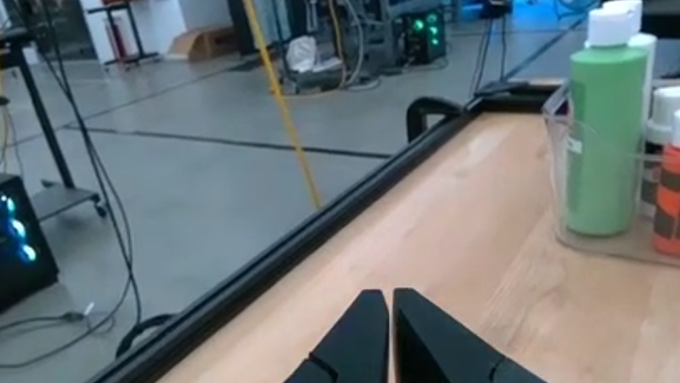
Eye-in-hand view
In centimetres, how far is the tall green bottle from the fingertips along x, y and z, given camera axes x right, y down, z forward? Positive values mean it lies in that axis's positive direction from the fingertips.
18.7, -7.4, 28.0
